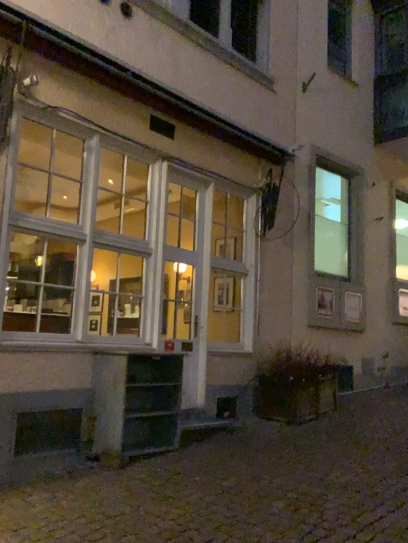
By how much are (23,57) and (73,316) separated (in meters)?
2.21

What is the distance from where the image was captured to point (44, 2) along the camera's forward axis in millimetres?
4629

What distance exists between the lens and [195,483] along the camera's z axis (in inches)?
166

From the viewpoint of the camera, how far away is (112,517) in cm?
356

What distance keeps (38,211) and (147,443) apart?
220 cm

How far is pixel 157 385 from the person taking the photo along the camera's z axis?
4.92m

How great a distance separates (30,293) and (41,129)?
1.44 m

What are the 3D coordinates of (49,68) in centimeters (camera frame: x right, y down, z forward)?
(-132, -173, 472)

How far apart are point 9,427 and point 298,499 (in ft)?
7.14

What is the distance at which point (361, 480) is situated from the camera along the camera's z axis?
424cm

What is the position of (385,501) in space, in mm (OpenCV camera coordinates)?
(1198, 1522, 3816)

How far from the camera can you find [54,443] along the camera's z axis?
4.66 m

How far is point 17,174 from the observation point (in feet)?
15.3

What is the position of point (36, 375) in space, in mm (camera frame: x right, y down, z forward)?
(-1371, 847, 4602)

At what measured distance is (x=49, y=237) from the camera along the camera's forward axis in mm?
4760

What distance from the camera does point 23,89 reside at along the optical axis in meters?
4.57
